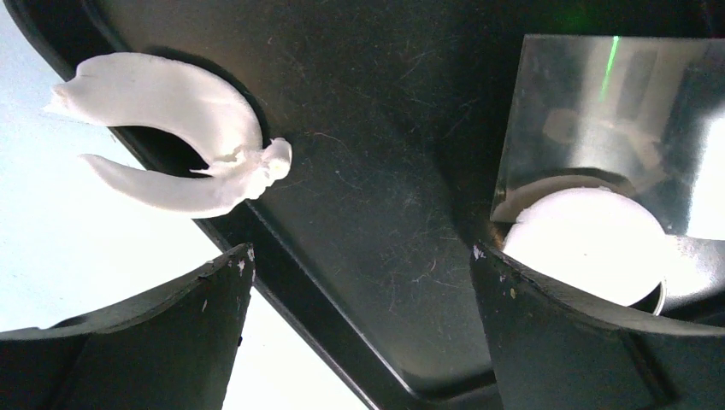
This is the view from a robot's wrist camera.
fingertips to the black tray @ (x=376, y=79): 77mm
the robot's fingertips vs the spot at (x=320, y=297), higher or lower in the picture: higher
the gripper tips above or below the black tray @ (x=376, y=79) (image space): below
